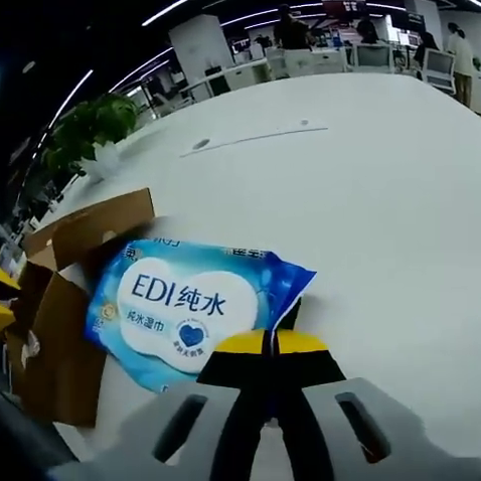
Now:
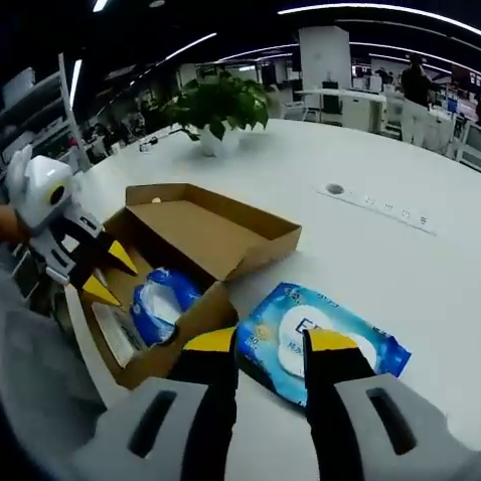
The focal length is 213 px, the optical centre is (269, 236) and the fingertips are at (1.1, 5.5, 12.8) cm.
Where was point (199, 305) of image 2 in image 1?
[45, 302]
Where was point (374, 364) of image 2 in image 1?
[257, 305]
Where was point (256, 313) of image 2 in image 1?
[99, 292]
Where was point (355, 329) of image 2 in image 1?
[211, 265]
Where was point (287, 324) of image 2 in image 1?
[123, 290]
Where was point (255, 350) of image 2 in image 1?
[99, 334]
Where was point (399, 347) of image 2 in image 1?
[286, 265]
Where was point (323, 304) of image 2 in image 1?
[162, 249]
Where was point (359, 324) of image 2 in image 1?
[214, 255]
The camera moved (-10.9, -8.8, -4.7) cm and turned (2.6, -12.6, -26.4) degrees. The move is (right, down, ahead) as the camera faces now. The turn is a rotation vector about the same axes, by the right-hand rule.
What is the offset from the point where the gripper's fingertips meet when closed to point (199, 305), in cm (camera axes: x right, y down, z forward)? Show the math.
Same point in image 1: (45, 302)
Lens distortion: too large to triangulate
Estimated depth ≈ 18.4 cm
Right of the camera ≈ -6.6 cm
Down from the camera ≈ 6.4 cm
From the fingertips = (right, down, depth) - fingertips = (-6.6, 6.4, 18.4) - (1.1, 5.5, 12.8) = (-7.7, 0.9, 5.6) cm
Between the fingers? no
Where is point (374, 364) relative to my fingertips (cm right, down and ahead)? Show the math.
Same point in image 1: (257, 305)
Lens distortion: too large to triangulate
Estimated depth ≈ 16.5 cm
Right of the camera ≈ 10.5 cm
Down from the camera ≈ 12.8 cm
From the fingertips = (right, down, depth) - fingertips = (10.5, 12.8, 16.5) - (1.1, 5.5, 12.8) = (9.4, 7.3, 3.7) cm
Between the fingers? no
